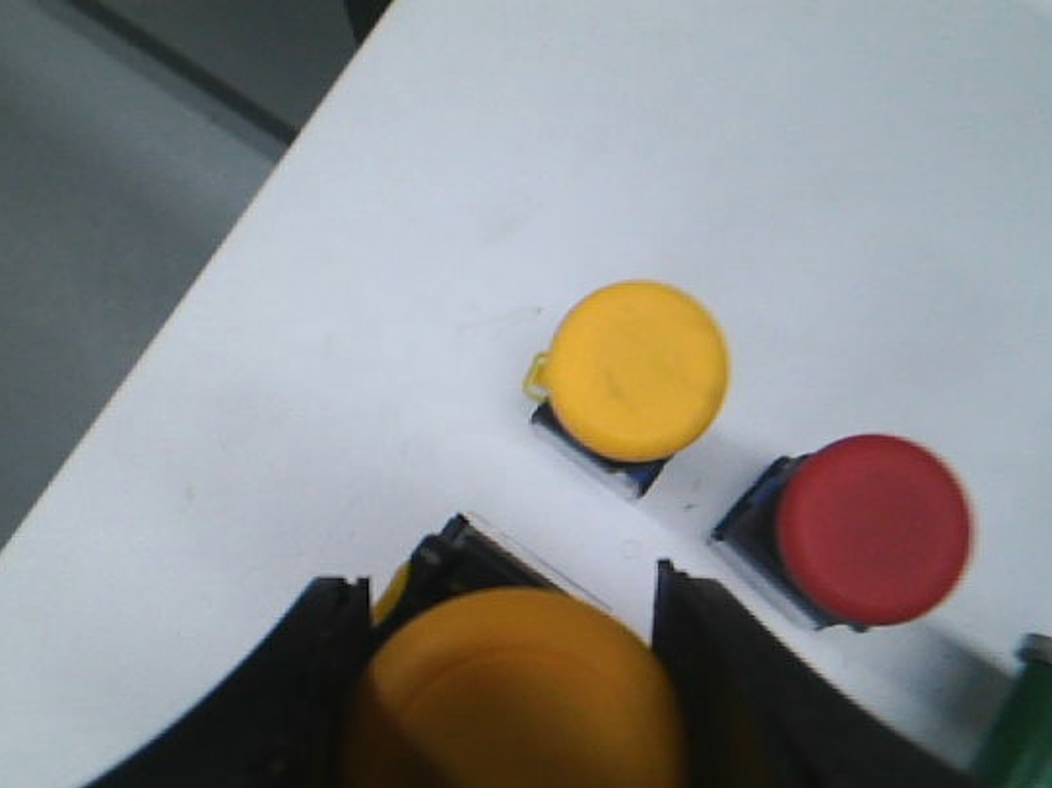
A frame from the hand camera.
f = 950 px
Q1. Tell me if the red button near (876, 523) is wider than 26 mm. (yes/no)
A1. yes

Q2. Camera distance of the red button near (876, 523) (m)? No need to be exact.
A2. 0.19

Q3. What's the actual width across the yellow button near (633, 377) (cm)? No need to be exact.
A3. 4

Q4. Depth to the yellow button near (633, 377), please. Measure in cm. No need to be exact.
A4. 20

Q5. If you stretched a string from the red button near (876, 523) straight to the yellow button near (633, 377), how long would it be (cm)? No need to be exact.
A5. 6

